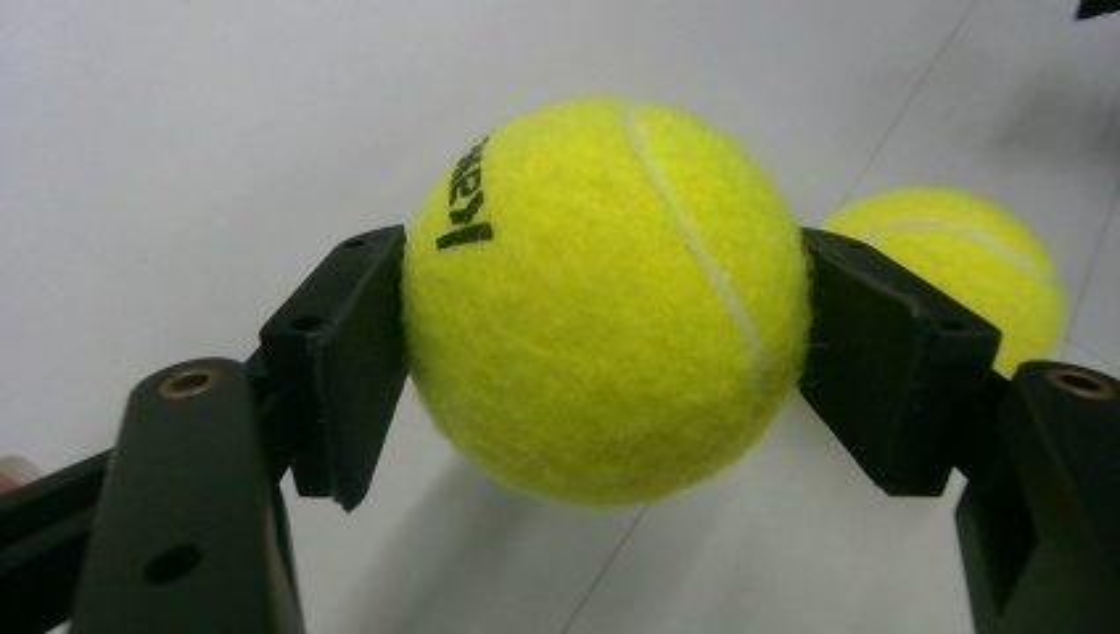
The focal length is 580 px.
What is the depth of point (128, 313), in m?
0.16
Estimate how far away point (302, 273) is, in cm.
17.7
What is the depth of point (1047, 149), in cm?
25.7
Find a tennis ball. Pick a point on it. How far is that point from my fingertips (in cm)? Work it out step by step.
Where the fingertips would meet: pixel (585, 292), depth ≈ 10.8 cm
Tennis ball: pixel (608, 283), depth ≈ 7.8 cm
Ahead = object depth - fingertip depth = 7.8 - 10.8 = -3.0 cm
Right of the fingertips ≈ 0.2 cm
Down from the fingertips ≈ 0.0 cm
Total distance = sqrt(ahead^2 + right^2 + down^2) = sqrt((-3.0)^2 + 0.2^2 + 0.0^2) = 3.0 cm
